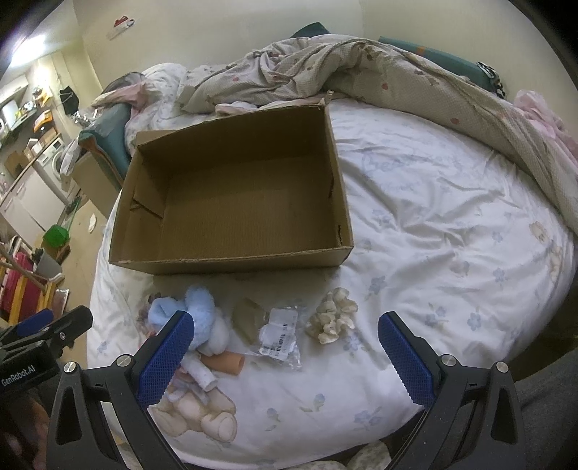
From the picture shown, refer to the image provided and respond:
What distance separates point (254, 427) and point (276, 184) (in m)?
0.318

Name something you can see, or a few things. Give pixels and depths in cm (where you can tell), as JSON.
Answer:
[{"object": "tan tube", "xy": [224, 363], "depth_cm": 20.8}, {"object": "crumpled duvet", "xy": [361, 65], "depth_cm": 48.5}, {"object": "cream scrunchie", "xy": [332, 320], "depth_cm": 20.6}, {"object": "small clear packet", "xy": [280, 334]}]

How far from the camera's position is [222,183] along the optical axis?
1.094 ft

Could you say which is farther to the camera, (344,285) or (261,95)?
(261,95)

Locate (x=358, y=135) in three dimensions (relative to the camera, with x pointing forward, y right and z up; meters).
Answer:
(0.419, 0.154, 0.249)

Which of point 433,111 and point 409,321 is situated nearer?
point 409,321

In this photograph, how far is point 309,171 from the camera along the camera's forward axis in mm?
319

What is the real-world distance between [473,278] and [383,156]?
27.1cm

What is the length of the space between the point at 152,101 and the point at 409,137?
0.801m

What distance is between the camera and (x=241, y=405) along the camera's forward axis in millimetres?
189

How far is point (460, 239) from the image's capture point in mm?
244

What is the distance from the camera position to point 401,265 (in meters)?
0.238

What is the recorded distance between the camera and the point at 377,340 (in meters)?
0.207

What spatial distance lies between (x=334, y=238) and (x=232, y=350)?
18.6 centimetres

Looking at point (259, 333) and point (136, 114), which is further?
point (136, 114)

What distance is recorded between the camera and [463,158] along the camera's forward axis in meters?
0.351

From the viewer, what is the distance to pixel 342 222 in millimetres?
215

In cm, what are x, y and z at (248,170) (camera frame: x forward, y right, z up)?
(33.3, -6.1, 12.7)
